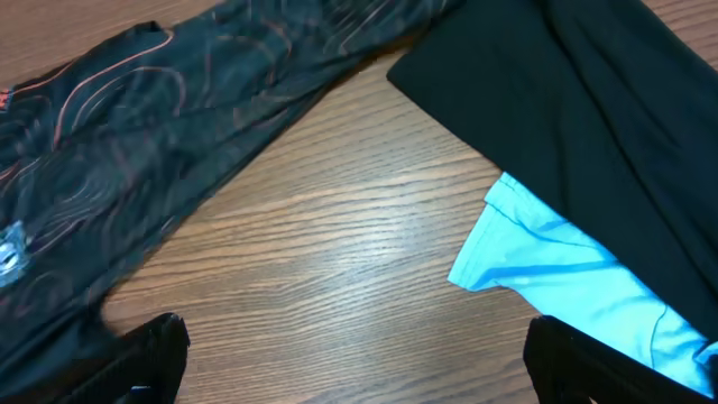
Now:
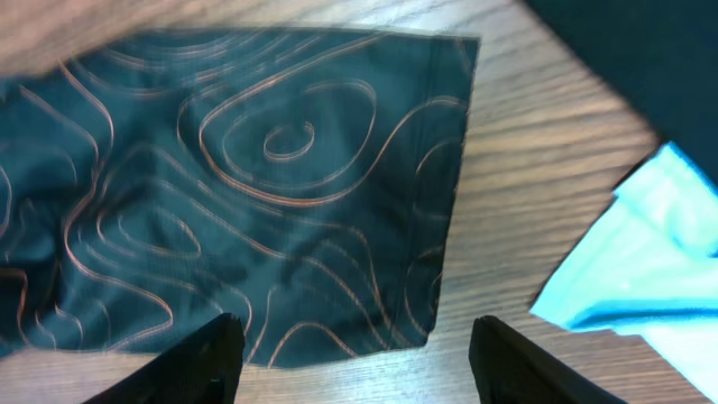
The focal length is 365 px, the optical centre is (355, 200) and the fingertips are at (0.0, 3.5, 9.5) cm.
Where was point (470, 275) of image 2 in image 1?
[408, 257]
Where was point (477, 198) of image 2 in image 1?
[408, 207]
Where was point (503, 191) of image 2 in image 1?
[423, 203]
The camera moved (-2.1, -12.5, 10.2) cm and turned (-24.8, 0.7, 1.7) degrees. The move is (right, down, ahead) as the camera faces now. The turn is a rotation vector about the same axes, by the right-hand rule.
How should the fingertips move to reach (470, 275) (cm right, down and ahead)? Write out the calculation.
Match in image 1: (408, 257)
Lens distortion: small
With the camera's turn undone = (408, 257) rotated by (24.8, -0.7, -1.7) degrees = (404, 94)
Disparity in y = 94 - 275 = -181 px
Pixels from centre = 94 - 200 = -106 px
Depth = (focal length × move down - pixels from centre × move ahead) / disparity = (365 × (-12.5) - (-106) × 10.2) / (-181) = (-4562.5 - (-1081.2)) / (-181) = -3481.3 / (-181) = 19.2 cm
Right of the camera = (x - centre x) × depth / focal length = (470 - 355) × 19.2 / 365 = 6.0 cm
Down from the camera = (y - centre y) × depth / focal length = (275 - 200) × 19.2 / 365 = 3.9 cm
Offset = (right, down, depth) - fingertips = (6.0, 3.9, 19.2) - (0.0, 3.5, 9.5) = (6.0, 0.4, 9.7) cm
Between the fingers? no
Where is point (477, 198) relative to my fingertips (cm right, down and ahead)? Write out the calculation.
Match in image 1: (408, 207)
Lens distortion: small
With the camera's turn undone = (408, 207) rotated by (24.8, -0.7, -1.7) degrees = (406, 38)
Disparity in y = 38 - 198 = -160 px
Pixels from centre = 38 - 200 = -162 px
Depth = (focal length × move down - pixels from centre × move ahead) / disparity = (365 × (-12.5) - (-162) × 10.2) / (-160) = (-4562.5 - (-1652.4)) / (-160) = -2910.1 / (-160) = 18.2 cm
Right of the camera = (x - centre x) × depth / focal length = (477 - 355) × 18.2 / 365 = 6.1 cm
Down from the camera = (y - centre y) × depth / focal length = (198 - 200) × 18.2 / 365 = -0.1 cm
Offset = (right, down, depth) - fingertips = (6.1, -0.1, 18.2) - (0.0, 3.5, 9.5) = (6.1, -3.6, 8.7) cm
Between the fingers? no
